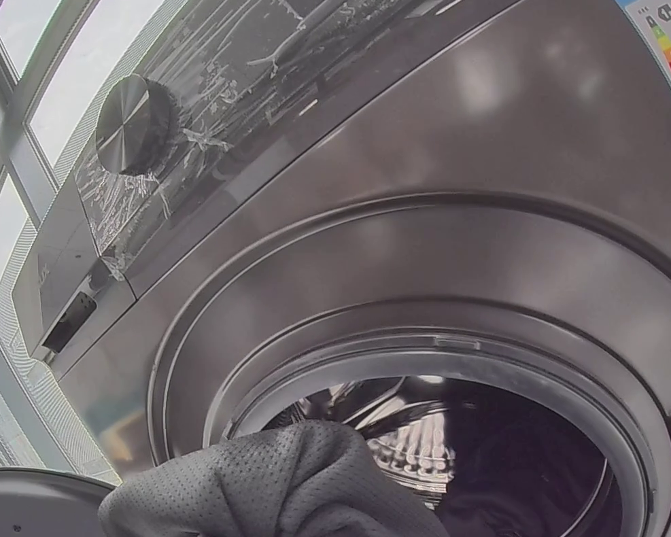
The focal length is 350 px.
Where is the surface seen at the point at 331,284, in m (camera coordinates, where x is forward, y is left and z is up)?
(0.188, 0.002, -0.008)

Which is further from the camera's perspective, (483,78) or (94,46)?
(94,46)

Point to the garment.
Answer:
(330, 510)

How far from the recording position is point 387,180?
16.2cm

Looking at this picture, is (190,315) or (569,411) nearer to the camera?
(569,411)

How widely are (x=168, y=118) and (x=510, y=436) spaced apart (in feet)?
1.597

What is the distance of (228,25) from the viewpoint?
16.0 centimetres

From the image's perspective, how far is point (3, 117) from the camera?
1.172 m

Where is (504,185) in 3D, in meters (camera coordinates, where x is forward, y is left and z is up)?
(0.149, -0.073, 0.036)

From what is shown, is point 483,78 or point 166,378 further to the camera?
point 166,378

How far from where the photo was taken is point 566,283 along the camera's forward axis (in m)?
0.154

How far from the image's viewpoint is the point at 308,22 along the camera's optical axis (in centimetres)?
14.5

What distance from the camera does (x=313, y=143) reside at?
16.5cm

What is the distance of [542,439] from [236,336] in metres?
0.374

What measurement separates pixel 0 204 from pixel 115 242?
6.894ft

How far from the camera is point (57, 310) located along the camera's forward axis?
0.242m

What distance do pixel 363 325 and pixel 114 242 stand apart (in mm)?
168

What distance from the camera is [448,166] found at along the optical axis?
15.3cm
